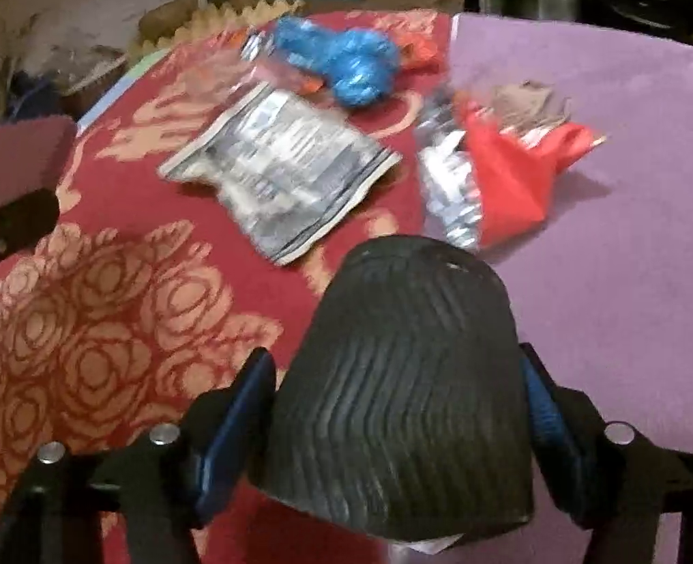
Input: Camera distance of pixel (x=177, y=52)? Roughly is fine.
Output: Approx. 43 centimetres
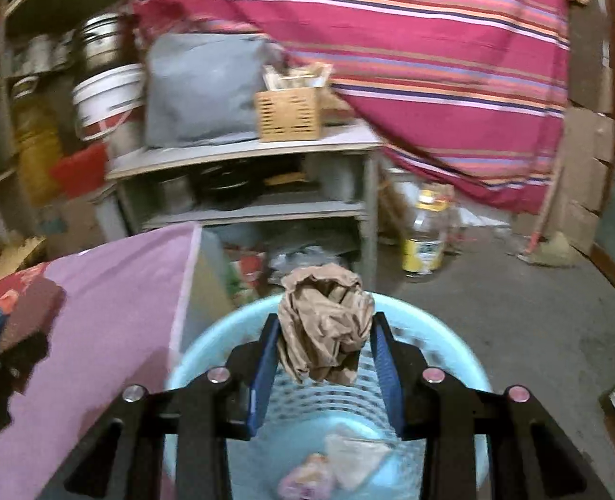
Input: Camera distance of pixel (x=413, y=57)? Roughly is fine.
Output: Approx. 79 centimetres
